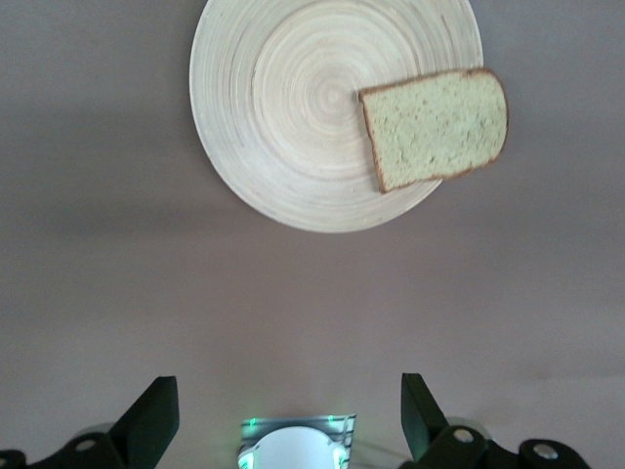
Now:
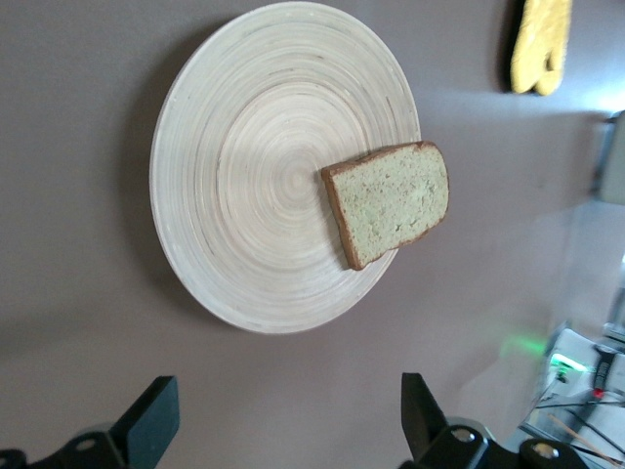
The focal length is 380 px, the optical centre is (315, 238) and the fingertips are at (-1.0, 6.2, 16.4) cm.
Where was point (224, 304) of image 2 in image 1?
[244, 186]
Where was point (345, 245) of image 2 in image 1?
[375, 167]
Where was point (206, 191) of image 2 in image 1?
[241, 94]
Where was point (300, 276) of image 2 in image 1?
[326, 185]
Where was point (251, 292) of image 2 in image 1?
[273, 185]
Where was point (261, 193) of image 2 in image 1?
[295, 104]
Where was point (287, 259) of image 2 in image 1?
[316, 167]
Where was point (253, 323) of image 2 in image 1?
[269, 210]
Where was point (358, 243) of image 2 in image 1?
[385, 166]
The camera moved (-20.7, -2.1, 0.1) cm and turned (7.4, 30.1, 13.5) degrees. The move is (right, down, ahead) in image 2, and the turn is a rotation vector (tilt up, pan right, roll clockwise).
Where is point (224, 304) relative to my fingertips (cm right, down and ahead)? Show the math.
Match in image 1: (244, 186)
Lens distortion: small
With the camera's turn undone = (244, 186) rotated by (-7.4, -30.1, -13.5) degrees = (-16, 280)
Shift in x = -16 − 224 = -240 px
Pixels from centre = -16 − 315 = -331 px
Depth = (focal length × move right − pixels from centre × move ahead) / shift = (380 × (-20.7) − (-331) × 0.1) / (-240) = (-7866 − (-33.1)) / (-240) = -7832.9 / (-240) = 32.6 cm
Right of the camera = (x − centre x) × depth / focal length = (224 − 315) × 32.6 / 380 = -7.8 cm
Down from the camera = (y − centre y) × depth / focal length = (304 − 238) × 32.6 / 380 = 5.7 cm
Offset = (right, down, depth) − fingertips = (-7.8, 5.7, 32.6) − (-1.0, 6.2, 16.4) = (-6.8, -0.5, 16.2) cm
Between the fingers? no
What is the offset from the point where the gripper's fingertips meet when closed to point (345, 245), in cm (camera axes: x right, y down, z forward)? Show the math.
Match in image 1: (375, 167)
Lens distortion: small
With the camera's turn undone = (375, 167) rotated by (-7.4, -30.1, -13.5) degrees = (157, 227)
Shift in x = 157 − 345 = -188 px
Pixels from centre = 157 − 315 = -158 px
Depth = (focal length × move right − pixels from centre × move ahead) / shift = (380 × (-20.7) − (-158) × 0.1) / (-188) = (-7866 − (-15.8)) / (-188) = -7850.2 / (-188) = 41.8 cm
Right of the camera = (x − centre x) × depth / focal length = (345 − 315) × 41.8 / 380 = 3.3 cm
Down from the camera = (y − centre y) × depth / focal length = (245 − 238) × 41.8 / 380 = 0.8 cm
Offset = (right, down, depth) − fingertips = (3.3, 0.8, 41.8) − (-1.0, 6.2, 16.4) = (4.3, -5.4, 25.4) cm
Between the fingers? no
